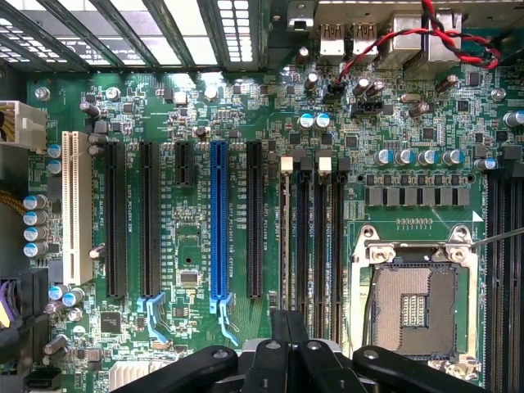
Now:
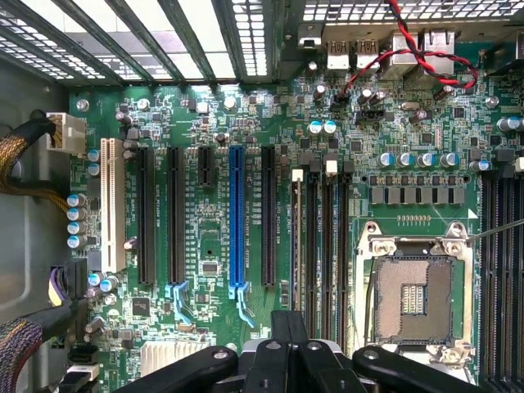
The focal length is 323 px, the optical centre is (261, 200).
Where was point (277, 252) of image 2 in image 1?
[264, 260]
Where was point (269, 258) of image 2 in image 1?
[255, 266]
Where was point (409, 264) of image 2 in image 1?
[410, 272]
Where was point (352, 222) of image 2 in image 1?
[347, 226]
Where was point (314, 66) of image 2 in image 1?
[306, 52]
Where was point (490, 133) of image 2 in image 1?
[496, 129]
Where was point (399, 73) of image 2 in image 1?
[399, 61]
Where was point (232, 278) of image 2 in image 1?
[213, 290]
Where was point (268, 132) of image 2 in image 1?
[254, 125]
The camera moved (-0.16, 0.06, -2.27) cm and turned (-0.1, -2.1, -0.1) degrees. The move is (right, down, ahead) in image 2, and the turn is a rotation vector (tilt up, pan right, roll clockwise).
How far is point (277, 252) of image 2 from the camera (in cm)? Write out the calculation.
Match in image 1: (264, 260)
Lens distortion: small
With the camera's turn undone = (264, 260) rotated by (0.1, 2.1, 0.1) degrees = (276, 259)
Parallax in y = 259 − 252 = 7 px, too small to triangulate
Depth by eye ≈ 21.4 cm
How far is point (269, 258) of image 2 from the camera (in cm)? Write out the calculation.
Match in image 1: (255, 266)
Lens distortion: small
With the camera's turn undone = (255, 266) rotated by (0.1, 2.1, 0.1) degrees = (267, 265)
Parallax in y = 265 − 258 = 7 px, too small to triangulate
Depth by eye ≈ 21.1 cm
